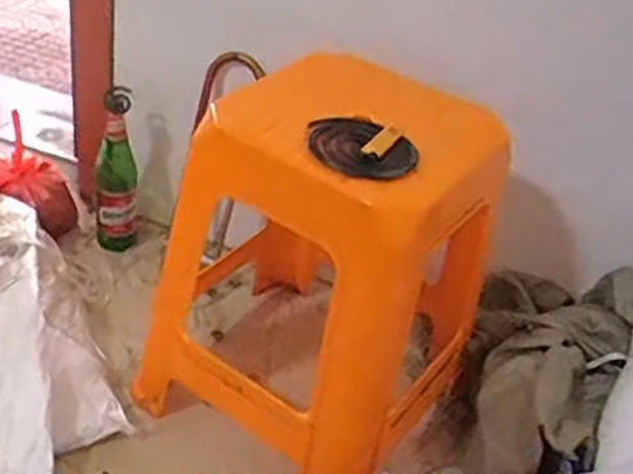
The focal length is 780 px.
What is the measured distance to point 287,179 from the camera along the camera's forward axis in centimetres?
84.3

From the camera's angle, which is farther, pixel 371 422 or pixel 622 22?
pixel 622 22

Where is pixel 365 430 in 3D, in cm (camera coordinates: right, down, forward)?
(6.3, 25.0, 101.4)

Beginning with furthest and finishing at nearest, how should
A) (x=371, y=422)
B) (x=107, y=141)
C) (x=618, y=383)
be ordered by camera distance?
(x=107, y=141) > (x=618, y=383) > (x=371, y=422)

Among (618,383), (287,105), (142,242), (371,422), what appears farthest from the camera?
(142,242)

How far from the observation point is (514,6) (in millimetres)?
1485

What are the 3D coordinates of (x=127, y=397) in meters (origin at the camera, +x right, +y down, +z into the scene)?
(-0.290, 0.247, 1.175)

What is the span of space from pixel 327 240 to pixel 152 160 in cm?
69.2

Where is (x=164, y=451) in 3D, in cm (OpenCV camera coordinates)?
(-21.8, 30.8, 109.9)

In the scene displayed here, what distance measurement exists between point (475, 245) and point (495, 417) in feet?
0.813

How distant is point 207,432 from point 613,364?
0.598 meters

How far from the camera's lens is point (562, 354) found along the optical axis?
44.94 inches

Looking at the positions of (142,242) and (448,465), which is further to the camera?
(142,242)

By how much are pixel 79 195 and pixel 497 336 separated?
835 millimetres

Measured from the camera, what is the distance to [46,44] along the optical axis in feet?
7.151

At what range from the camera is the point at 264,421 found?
1005 millimetres

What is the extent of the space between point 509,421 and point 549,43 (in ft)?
2.433

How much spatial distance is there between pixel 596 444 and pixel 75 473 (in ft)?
2.328

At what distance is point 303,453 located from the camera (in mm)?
999

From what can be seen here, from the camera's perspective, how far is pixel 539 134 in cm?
170.8

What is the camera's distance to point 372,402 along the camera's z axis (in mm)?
991

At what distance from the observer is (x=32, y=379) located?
1.008m

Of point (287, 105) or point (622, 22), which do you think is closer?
point (287, 105)
